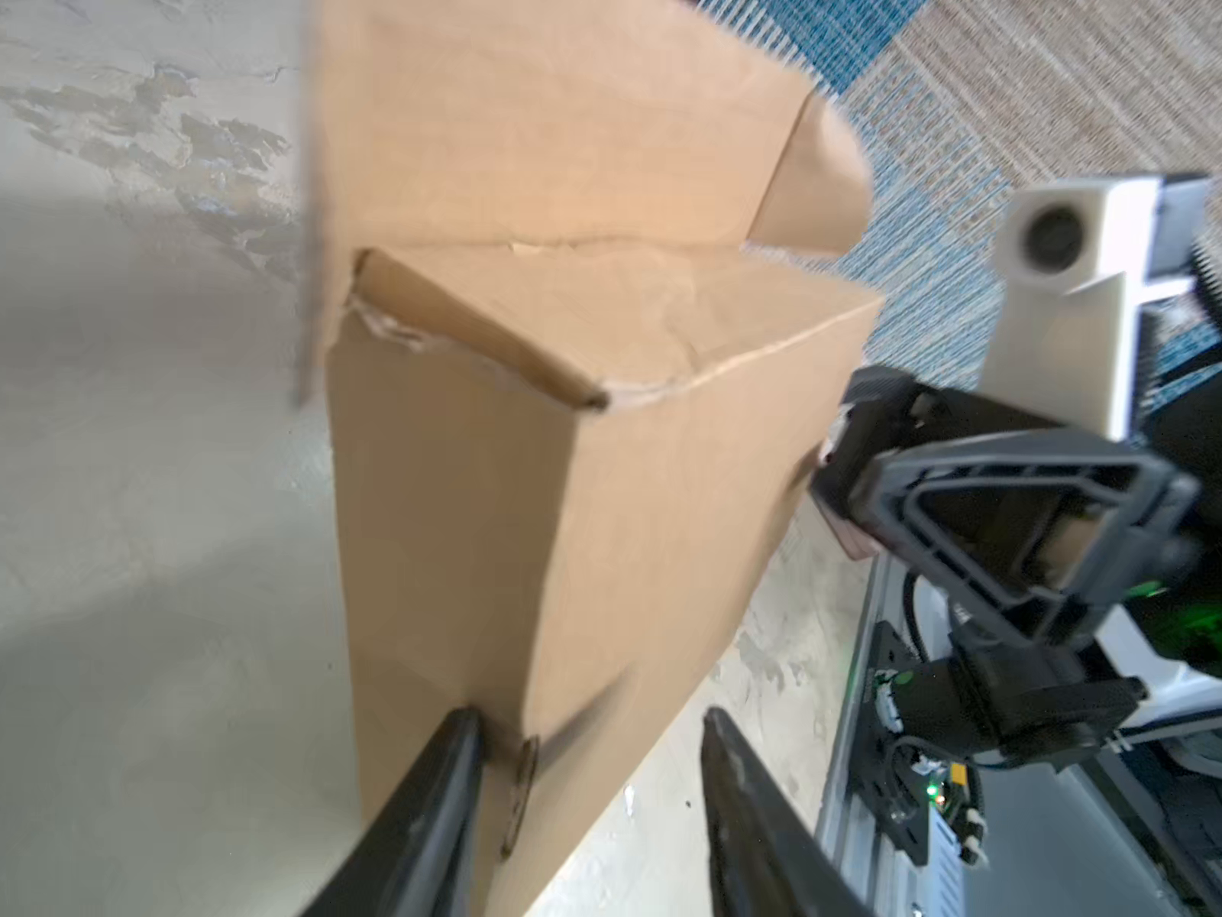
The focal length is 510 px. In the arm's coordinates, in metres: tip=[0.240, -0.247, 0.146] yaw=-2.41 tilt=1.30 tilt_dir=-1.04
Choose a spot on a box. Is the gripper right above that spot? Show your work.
Box: pixel (589, 371)
Spot straight below the gripper: (568, 747)
Error right in the picture ≈ -0.037 m, after correcting for the viewing angle (in raw pixels, the point is right of the landing spot)
Error up in the picture ≈ 0.017 m
Picture right, in the arm's axes = (cos(yaw), sin(yaw)) = (cos(-2.41), sin(-2.41)) = (-0.744, -0.668)
Picture up, in the arm's axes = (-sin(yaw), cos(yaw)) = (0.668, -0.744)
Move = error right × picture right + error up × picture up = -0.037 × (-0.744, -0.668) + 0.017 × (0.668, -0.744) = (0.039, 0.012) m
Target = tip + move = (0.240, -0.247) + (0.039, 0.012) = (0.279, -0.235) m
Length of the move = √(0.039² + 0.012²) = 0.041 m
Lined up (within 0.02 m)? 0.041 ≥ 0.02, so no
